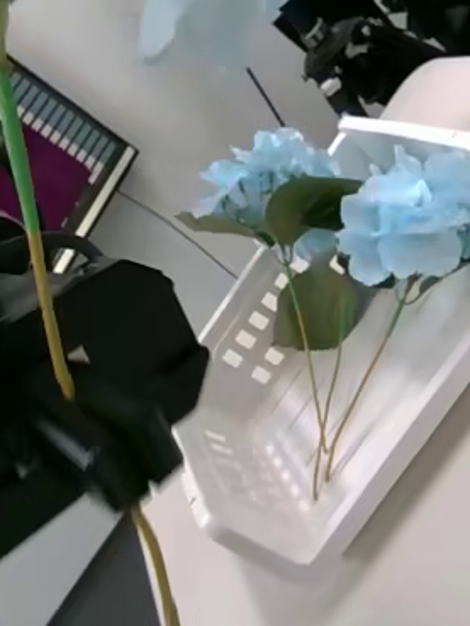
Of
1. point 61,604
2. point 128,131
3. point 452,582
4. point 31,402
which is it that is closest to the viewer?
point 31,402

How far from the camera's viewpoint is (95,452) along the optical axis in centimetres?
17.3

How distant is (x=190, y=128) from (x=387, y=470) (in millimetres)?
1903

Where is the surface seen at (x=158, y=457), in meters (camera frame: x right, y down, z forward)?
(-0.020, 0.039, 0.182)

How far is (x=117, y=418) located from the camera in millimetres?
188

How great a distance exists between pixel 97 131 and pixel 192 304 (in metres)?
0.712

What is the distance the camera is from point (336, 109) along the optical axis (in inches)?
39.80

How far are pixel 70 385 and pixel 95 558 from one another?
2.750 meters

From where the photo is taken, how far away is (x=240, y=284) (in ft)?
2.371

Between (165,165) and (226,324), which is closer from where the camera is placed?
(226,324)

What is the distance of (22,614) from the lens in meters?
2.727

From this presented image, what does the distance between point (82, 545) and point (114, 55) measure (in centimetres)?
185.9

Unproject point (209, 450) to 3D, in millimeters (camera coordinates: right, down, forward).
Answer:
(-24, 133, 655)

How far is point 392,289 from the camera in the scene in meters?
0.659

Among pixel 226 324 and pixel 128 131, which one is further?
pixel 128 131

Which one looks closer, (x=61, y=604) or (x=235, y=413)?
(x=235, y=413)

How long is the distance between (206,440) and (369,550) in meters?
0.209

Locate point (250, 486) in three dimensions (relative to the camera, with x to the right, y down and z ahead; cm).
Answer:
(1.5, 16.1, 62.9)

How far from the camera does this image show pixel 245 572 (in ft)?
2.089

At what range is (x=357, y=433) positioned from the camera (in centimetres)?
59.3

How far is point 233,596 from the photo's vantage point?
0.634 meters

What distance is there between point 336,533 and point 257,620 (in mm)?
138

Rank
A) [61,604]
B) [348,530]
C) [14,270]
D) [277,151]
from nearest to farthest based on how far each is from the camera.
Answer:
[14,270]
[348,530]
[277,151]
[61,604]
